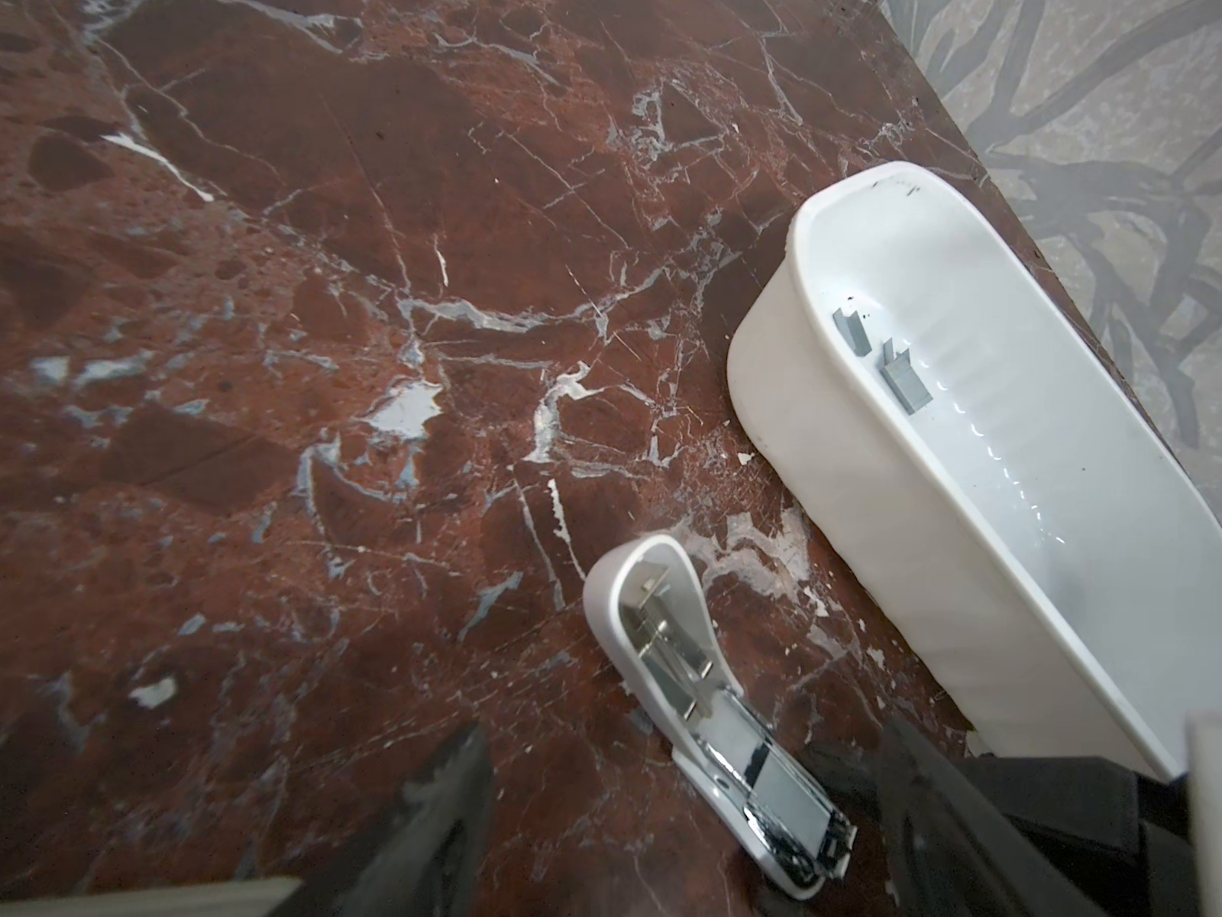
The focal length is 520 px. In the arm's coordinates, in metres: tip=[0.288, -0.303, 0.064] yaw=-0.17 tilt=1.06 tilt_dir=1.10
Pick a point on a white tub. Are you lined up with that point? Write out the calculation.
White tub: at (1009, 510)
Spot straight below the gripper: (581, 759)
Offset right in the picture ~ 0.226 m
Offset up in the picture ~ 0.110 m
Picture right, in the arm's axes = (cos(yaw), sin(yaw)) = (cos(-0.17), sin(-0.17)) = (0.986, -0.169)
Picture up, in the arm's axes = (-sin(yaw), cos(yaw)) = (0.169, 0.986)
Move = offset right * picture right + offset up * picture up = 0.226 * (0.986, -0.169) + 0.110 * (0.169, 0.986) = (0.241, 0.070) m
Target = tip + move = (0.288, -0.303) + (0.241, 0.070) = (0.529, -0.233) m
Distance to move = sqrt(0.241**2 + 0.070**2) = 0.251 m
Lined up (within 0.02 m)? 0.251 >= 0.02, so no
